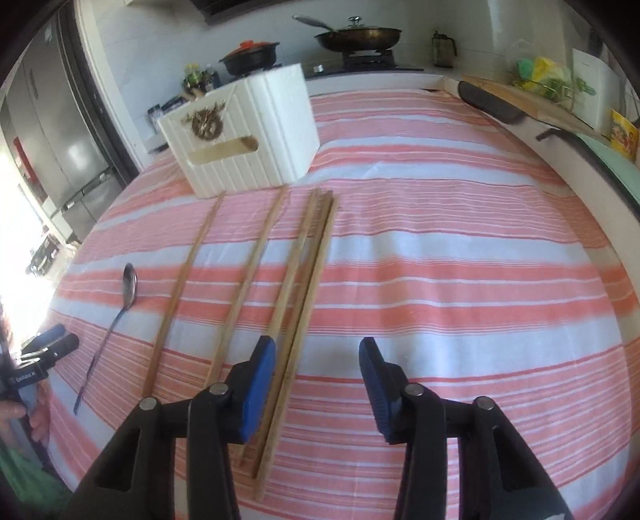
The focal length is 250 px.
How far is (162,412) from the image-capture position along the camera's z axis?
2.49 inches

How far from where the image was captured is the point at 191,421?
57 mm

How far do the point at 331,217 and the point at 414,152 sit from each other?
0.497 feet

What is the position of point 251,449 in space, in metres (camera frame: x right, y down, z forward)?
(-0.035, 0.093, 0.104)

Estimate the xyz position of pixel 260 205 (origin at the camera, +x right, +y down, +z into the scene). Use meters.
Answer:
(-0.057, -0.073, 0.239)

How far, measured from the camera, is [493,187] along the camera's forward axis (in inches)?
7.47

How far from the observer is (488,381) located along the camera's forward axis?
0.100m

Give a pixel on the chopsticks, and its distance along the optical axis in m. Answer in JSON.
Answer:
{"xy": [303, 272], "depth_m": 0.173}

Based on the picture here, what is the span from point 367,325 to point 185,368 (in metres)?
0.124

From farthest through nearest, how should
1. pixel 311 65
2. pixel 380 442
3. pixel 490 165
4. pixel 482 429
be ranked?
pixel 311 65 → pixel 490 165 → pixel 380 442 → pixel 482 429

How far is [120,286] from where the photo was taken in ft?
0.713

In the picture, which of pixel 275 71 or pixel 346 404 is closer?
pixel 346 404

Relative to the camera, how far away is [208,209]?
0.851ft

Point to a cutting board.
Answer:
(520,95)

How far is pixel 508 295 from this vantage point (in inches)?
4.93

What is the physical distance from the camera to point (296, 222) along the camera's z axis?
21.0 centimetres

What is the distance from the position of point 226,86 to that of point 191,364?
9.16 inches

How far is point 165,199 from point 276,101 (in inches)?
9.73

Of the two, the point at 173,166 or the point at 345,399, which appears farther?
the point at 173,166

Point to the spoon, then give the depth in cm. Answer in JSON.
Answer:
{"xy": [129, 291], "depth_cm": 19.4}
